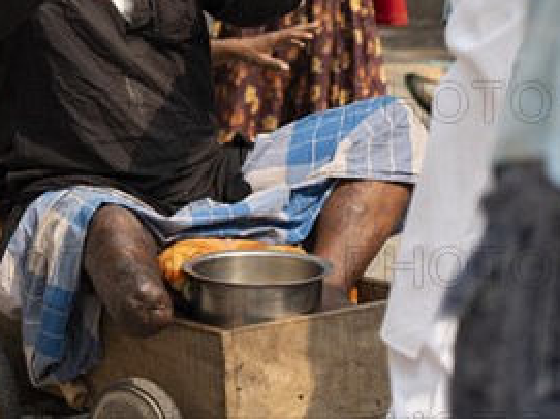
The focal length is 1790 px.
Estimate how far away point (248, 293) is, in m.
3.531
